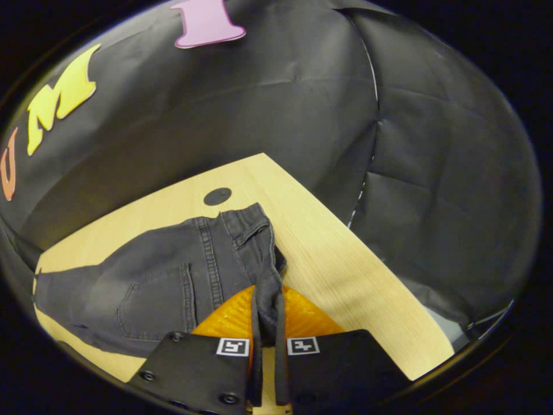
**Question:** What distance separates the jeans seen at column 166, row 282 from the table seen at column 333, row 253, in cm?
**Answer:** 19 cm.

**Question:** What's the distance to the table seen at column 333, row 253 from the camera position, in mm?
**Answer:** 184 mm.

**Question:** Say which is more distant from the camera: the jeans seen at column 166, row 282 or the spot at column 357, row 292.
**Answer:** The jeans seen at column 166, row 282.

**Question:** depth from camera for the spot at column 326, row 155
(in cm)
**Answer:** 51 cm.

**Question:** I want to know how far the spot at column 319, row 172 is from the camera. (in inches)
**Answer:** 21 in.

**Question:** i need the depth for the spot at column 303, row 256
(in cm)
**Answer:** 19 cm.

